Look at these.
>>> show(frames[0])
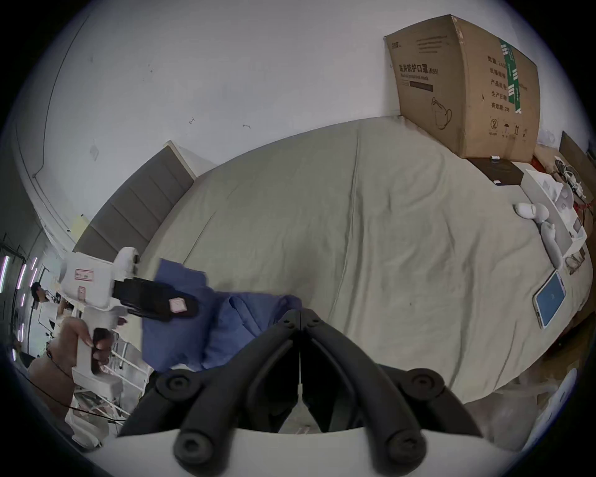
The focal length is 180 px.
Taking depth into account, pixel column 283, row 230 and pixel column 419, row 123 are 82 centimeters apart.
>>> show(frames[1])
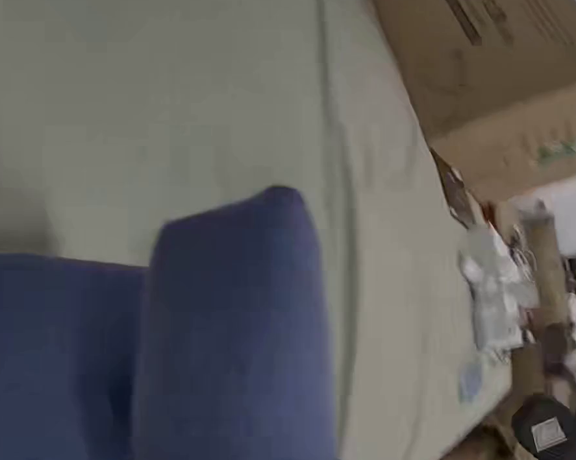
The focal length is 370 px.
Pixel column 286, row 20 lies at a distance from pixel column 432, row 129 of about 47 centimeters.
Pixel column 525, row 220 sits 156 centimeters from the camera.
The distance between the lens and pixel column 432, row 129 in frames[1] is 78 centimeters.
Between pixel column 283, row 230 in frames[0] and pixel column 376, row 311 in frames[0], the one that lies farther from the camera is pixel column 283, row 230 in frames[0].
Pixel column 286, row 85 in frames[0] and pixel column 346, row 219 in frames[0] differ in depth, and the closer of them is pixel column 346, row 219 in frames[0].
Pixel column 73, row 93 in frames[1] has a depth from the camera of 19 centimeters.
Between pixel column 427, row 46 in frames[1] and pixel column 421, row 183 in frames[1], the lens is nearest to pixel column 421, row 183 in frames[1].
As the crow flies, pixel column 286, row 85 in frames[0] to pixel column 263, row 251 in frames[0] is 93 centimeters.
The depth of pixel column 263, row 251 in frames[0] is 40 centimeters.
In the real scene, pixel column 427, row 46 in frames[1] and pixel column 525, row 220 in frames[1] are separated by 114 centimeters, point to point.
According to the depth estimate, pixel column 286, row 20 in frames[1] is 44 centimeters from the camera.
